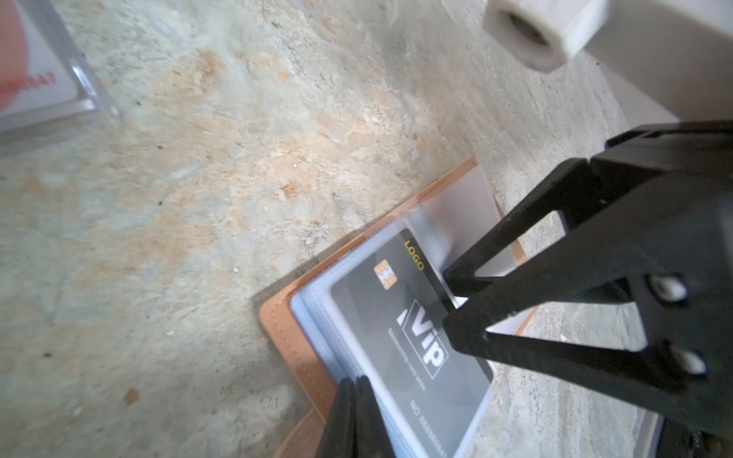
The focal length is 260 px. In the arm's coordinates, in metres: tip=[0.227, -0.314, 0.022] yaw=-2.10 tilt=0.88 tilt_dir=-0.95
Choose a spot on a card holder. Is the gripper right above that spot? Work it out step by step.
Card holder: at (277, 318)
Spot straight below the gripper: (342, 380)
Gap right in the picture ≈ -0.028 m
Gap up in the picture ≈ 0.023 m
Picture right, in the arm's axes = (cos(yaw), sin(yaw)) = (cos(-2.10), sin(-2.10)) = (-0.505, -0.863)
Picture up, in the arm's axes = (-sin(yaw), cos(yaw)) = (0.863, -0.505)
Move = gap right × picture right + gap up × picture up = -0.028 × (-0.505, -0.863) + 0.023 × (0.863, -0.505) = (0.034, 0.013) m
New position = tip + move = (0.227, -0.314) + (0.034, 0.013) = (0.261, -0.301) m
Length of the move = √(0.034² + 0.013²) = 0.036 m
Lined up (within 0.02 m)? 0.036 ≥ 0.02, so no
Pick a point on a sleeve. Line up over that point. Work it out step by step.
Sleeve: at (313, 318)
Spot straight below the gripper: (342, 380)
Gap right in the picture ≈ -0.016 m
Gap up in the picture ≈ 0.022 m
Picture right, in the arm's axes = (cos(yaw), sin(yaw)) = (cos(-2.10), sin(-2.10)) = (-0.505, -0.863)
Picture up, in the arm's axes = (-sin(yaw), cos(yaw)) = (0.863, -0.505)
Move = gap right × picture right + gap up × picture up = -0.016 × (-0.505, -0.863) + 0.022 × (0.863, -0.505) = (0.027, 0.003) m
New position = tip + move = (0.227, -0.314) + (0.027, 0.003) = (0.254, -0.311) m
Length of the move = √(0.027² + 0.003²) = 0.027 m
Lined up to begin with (within 0.02 m)? 0.027 ≥ 0.02, so no
